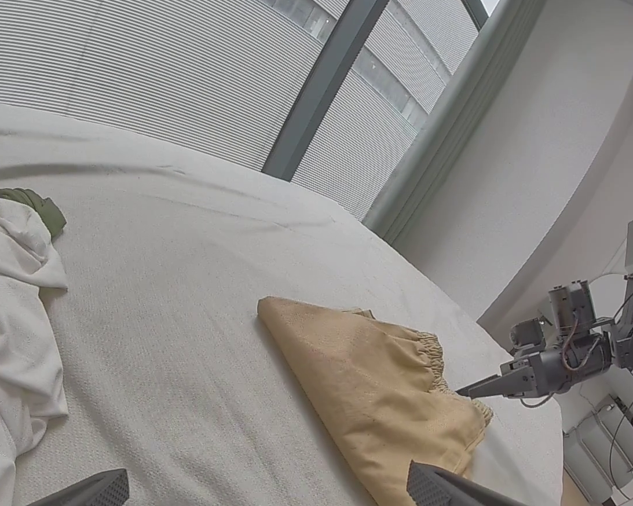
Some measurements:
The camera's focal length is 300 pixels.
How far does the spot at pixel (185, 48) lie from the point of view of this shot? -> Roughly 99.1 cm
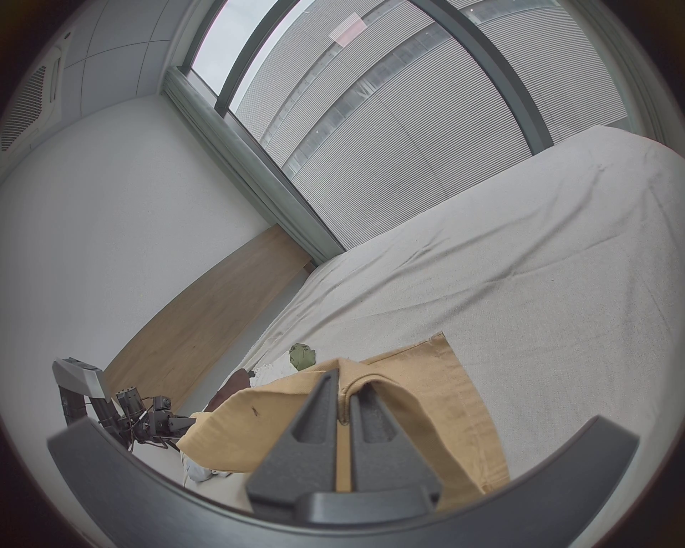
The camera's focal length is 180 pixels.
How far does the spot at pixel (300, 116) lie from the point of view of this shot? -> Roughly 92.1 cm
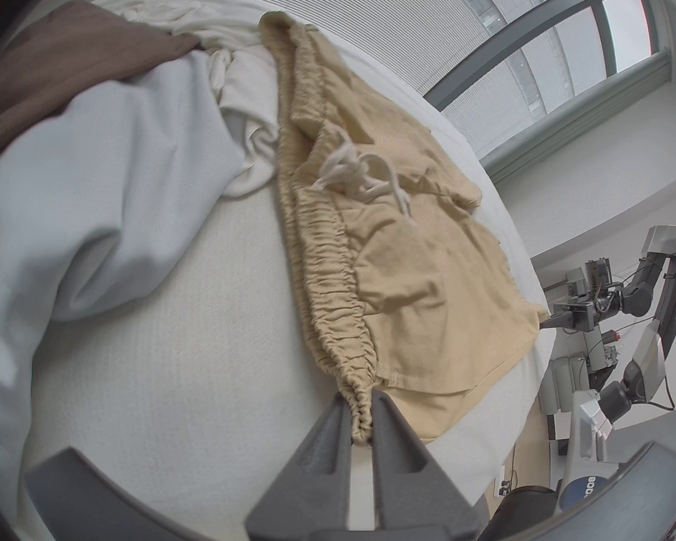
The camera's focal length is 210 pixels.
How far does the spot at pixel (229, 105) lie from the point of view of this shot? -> Roughly 10.2 cm
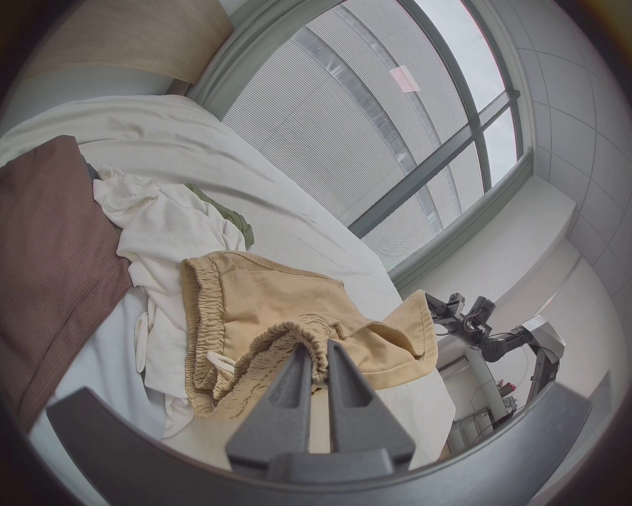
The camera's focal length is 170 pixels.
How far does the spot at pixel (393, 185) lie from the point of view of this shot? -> Roughly 134.2 cm
